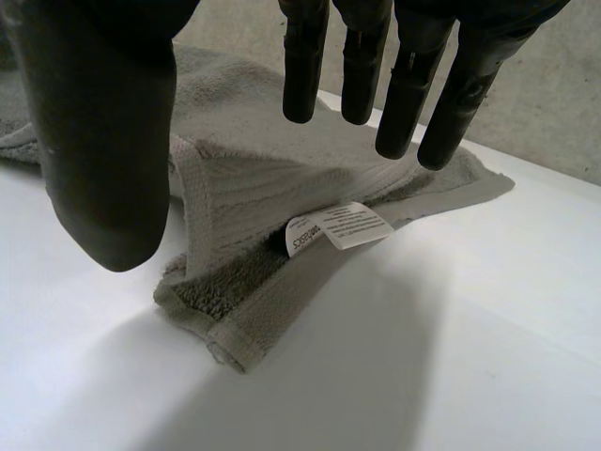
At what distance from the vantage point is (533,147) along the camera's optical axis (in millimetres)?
607

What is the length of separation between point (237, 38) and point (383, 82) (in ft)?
1.147

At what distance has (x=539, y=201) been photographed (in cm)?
41.8

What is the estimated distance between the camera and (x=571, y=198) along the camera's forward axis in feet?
1.488

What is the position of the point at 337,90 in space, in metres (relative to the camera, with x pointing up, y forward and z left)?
(0.263, 0.738, -0.081)

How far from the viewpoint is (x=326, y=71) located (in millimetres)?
738

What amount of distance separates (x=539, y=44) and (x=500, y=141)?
0.498 feet

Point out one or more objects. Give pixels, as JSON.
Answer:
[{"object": "white care label", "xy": [337, 228]}]

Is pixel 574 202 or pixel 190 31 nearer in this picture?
pixel 574 202

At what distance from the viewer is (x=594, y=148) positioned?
0.569 m

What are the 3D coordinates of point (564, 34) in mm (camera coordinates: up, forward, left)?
(280, 545, -398)

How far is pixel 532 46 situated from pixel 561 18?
0.046m

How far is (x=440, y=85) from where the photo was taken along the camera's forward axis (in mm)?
645

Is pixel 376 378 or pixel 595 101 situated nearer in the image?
pixel 376 378

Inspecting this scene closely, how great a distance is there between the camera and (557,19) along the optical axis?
0.543 meters

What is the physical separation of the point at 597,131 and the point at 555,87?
91mm

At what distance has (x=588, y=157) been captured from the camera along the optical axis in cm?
57.6
